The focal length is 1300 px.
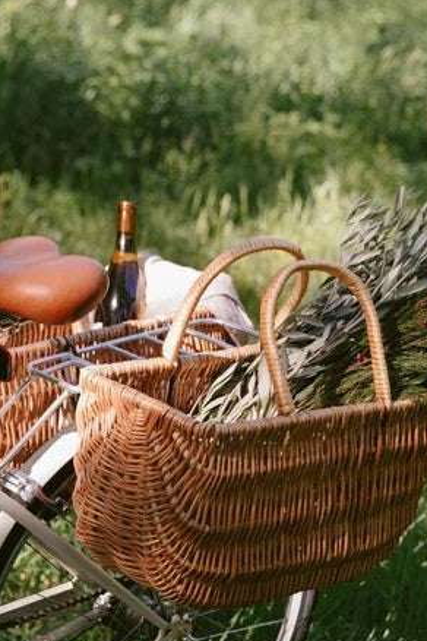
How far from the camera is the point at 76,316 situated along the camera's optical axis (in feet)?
7.01

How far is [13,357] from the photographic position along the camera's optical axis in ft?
7.94

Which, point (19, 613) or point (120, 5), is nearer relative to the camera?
point (19, 613)

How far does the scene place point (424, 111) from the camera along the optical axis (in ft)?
20.1

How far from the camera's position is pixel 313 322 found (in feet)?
7.50

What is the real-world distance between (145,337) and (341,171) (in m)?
3.35

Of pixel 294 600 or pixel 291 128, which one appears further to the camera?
pixel 291 128

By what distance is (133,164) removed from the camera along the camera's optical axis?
5.77 metres

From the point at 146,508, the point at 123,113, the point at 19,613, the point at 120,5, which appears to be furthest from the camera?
the point at 120,5

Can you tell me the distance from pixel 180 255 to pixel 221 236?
0.21m

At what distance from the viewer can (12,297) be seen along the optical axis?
212 cm

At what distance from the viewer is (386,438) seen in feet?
6.82

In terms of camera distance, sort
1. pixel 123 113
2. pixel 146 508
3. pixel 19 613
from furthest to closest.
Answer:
pixel 123 113, pixel 19 613, pixel 146 508

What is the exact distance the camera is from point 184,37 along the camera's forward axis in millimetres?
6900

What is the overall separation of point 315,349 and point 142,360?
30 centimetres

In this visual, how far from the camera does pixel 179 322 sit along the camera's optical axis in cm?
201

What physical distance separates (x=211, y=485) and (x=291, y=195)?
3.80 metres

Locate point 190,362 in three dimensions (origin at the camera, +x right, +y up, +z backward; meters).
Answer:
(-0.04, -0.07, -2.33)

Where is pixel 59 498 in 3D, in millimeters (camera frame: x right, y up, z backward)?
(-273, -315, -2311)

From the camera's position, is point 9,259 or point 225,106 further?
point 225,106

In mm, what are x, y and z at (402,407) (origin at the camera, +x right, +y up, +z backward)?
(303, -138, -2071)

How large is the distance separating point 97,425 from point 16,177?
3463mm

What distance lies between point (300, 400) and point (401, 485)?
0.74ft
